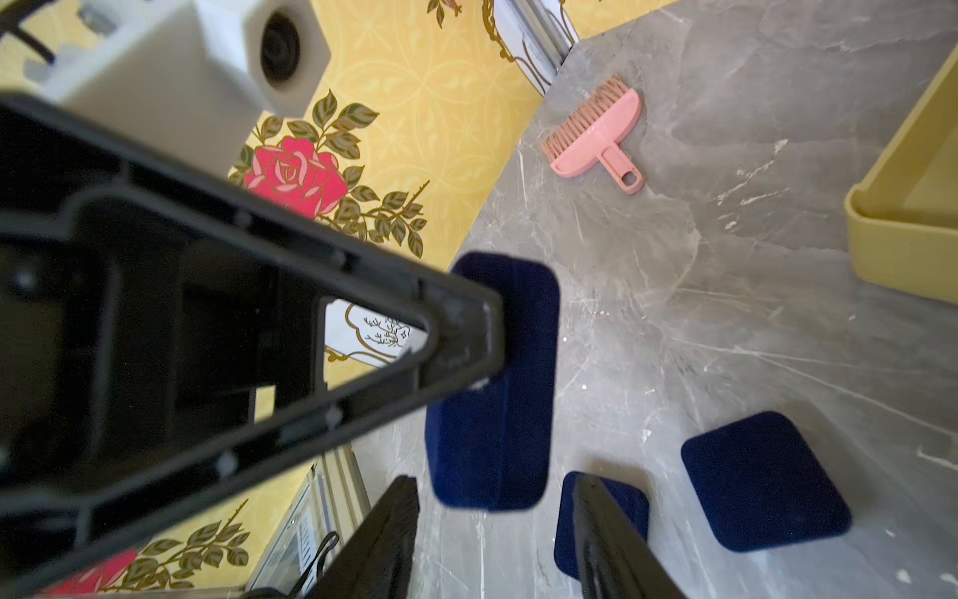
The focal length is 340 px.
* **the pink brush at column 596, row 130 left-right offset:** 12.9 cm right
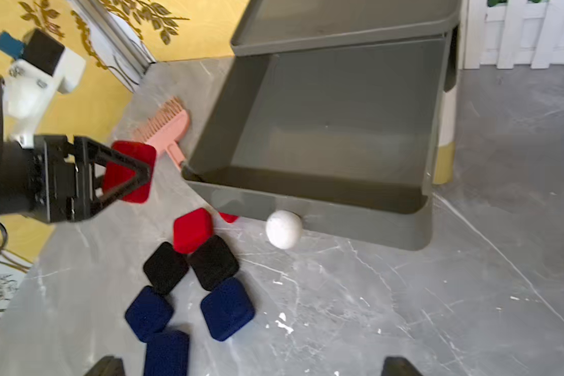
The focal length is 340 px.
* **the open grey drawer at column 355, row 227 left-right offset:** 7.4 cm right
